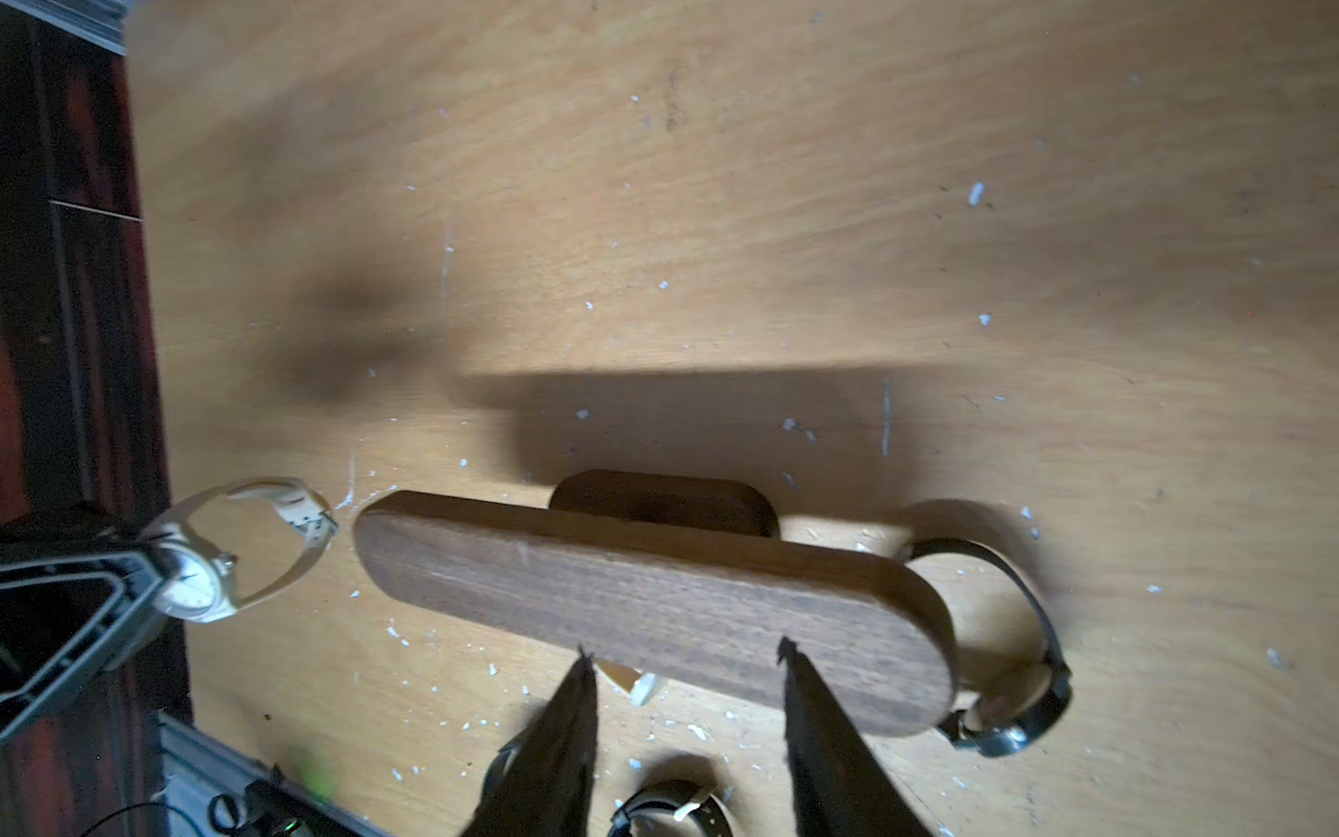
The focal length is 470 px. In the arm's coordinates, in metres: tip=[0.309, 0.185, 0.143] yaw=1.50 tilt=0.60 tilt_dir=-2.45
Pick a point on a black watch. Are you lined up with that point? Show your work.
Black watch: pixel (1015, 653)
Spot straight below the gripper: (750, 591)
Offset right in the picture ≈ 0.082 m
Offset up in the picture ≈ -0.040 m
Picture right, in the arm's axes = (cos(yaw), sin(yaw)) = (cos(1.50), sin(1.50)) = (0.071, 0.997)
Picture up, in the arm's axes = (-sin(yaw), cos(yaw)) = (-0.997, 0.071)
Move = offset right · picture right + offset up · picture up = 0.082 · (0.071, 0.997) + (-0.040) · (-0.997, 0.071) = (0.046, 0.079) m
New position = tip + move = (0.309, 0.185) + (0.046, 0.079) = (0.355, 0.264) m
Distance to move = √(0.046² + 0.079²) = 0.091 m
Lined up (within 0.02 m)? 0.091 ≥ 0.02, so no
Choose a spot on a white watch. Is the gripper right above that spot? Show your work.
White watch: pixel (210, 565)
Spot straight below the gripper: (750, 591)
Offset right in the picture ≈ -0.228 m
Offset up in the picture ≈ -0.015 m (as if seen from straight overhead; perspective puts the point's pixel above the landing spot)
Picture right, in the arm's axes = (cos(yaw), sin(yaw)) = (cos(1.50), sin(1.50)) = (0.071, 0.997)
Picture up, in the arm's axes = (-sin(yaw), cos(yaw)) = (-0.997, 0.071)
Move = offset right · picture right + offset up · picture up = -0.228 · (0.071, 0.997) + (-0.015) · (-0.997, 0.071) = (-0.001, -0.228) m
New position = tip + move = (0.309, 0.185) + (-0.001, -0.228) = (0.308, -0.043) m
Distance to move = √((-0.001)² + (-0.228)²) = 0.228 m
Lined up (within 0.02 m)? 0.228 ≥ 0.02, so no
